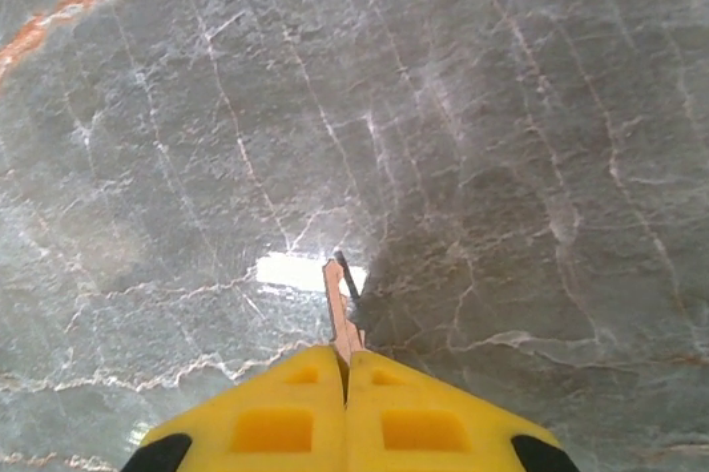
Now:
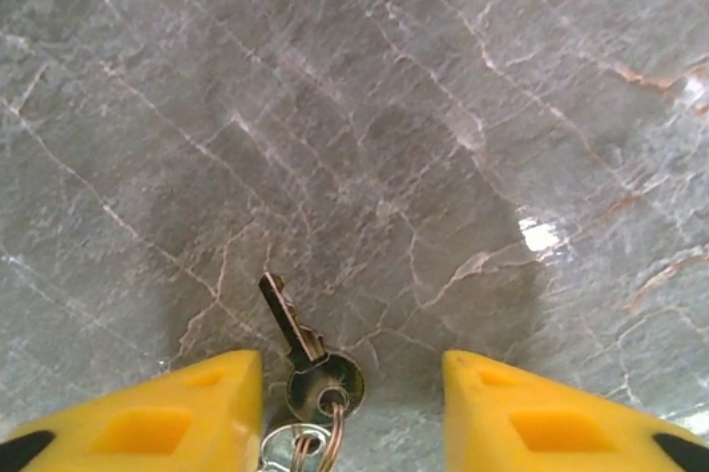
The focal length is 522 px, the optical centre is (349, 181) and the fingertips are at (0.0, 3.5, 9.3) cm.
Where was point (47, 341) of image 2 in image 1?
[158, 217]
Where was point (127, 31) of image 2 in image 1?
[313, 10]
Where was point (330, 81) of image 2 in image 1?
[459, 122]
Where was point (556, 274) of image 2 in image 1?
[586, 388]
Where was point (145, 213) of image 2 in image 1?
[265, 159]
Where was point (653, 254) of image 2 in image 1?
[696, 424]
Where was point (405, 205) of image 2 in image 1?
[475, 256]
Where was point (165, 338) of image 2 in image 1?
[238, 261]
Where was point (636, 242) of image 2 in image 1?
[683, 404]
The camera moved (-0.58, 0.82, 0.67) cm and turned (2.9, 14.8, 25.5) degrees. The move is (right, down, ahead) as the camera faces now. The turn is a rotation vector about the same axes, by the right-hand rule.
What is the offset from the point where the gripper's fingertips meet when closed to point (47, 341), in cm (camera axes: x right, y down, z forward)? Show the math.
In image 1: (158, 217)
Lens distortion: small
With the camera's turn undone = (158, 217) rotated by (-2.9, -14.8, -25.5) degrees = (35, 373)
Disparity in y = 373 - 341 = 32 px
Pixels from centre = 373 - 181 = 192 px
Depth = (focal length · move down - pixels from centre · move ahead) / disparity = (522 · 0.82 - 192 · 0.67) / 32 = (428.04 - 128.64) / 32 = 299.4 / 32 = 9.4 cm
Right of the camera = (x - centre x) · depth / focal length = (47 - 349) · 9.4 / 522 = -5.4 cm
Down from the camera = (y - centre y) · depth / focal length = (341 - 181) · 9.4 / 522 = 2.9 cm
From the fingertips = (right, down, depth) - fingertips = (-5.4, 2.9, 9.4) - (0.0, 3.5, 9.3) = (-5.4, -0.6, 0.1) cm
Between the fingers? no
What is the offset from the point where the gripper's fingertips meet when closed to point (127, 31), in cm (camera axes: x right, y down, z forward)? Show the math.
In image 1: (313, 10)
Lens distortion: small
With the camera's turn undone = (313, 10) rotated by (-2.9, -14.8, -25.5) degrees = (108, 92)
Disparity in y = 92 - 31 = 61 px
Pixels from centre = 92 - 181 = -89 px
Depth = (focal length · move down - pixels from centre · move ahead) / disparity = (522 · 0.82 - (-89) · 0.67) / 61 = (428.04 - (-59.63)) / 61 = 487.67 / 61 = 8.0 cm
Right of the camera = (x - centre x) · depth / focal length = (127 - 349) · 8.0 / 522 = -3.4 cm
Down from the camera = (y - centre y) · depth / focal length = (31 - 181) · 8.0 / 522 = -2.3 cm
From the fingertips = (right, down, depth) - fingertips = (-3.4, -2.3, 8.0) - (0.0, 3.5, 9.3) = (-3.4, -5.8, -1.3) cm
Between the fingers? no
